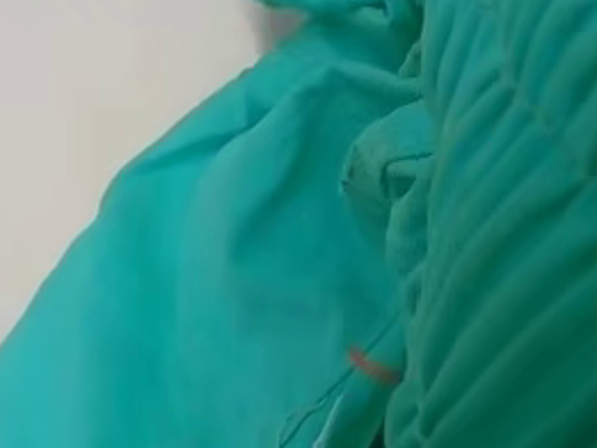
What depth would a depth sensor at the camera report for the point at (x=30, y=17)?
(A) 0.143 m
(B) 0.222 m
(B) 0.222 m
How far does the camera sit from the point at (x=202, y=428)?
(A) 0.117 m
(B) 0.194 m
(A) 0.117 m
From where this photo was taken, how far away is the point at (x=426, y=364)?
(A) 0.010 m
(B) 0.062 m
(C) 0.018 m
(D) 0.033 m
(B) 0.062 m
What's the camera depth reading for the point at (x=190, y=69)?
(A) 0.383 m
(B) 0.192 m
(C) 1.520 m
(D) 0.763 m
(B) 0.192 m
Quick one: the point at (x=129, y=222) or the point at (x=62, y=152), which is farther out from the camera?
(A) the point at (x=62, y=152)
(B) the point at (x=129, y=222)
(A) the point at (x=62, y=152)
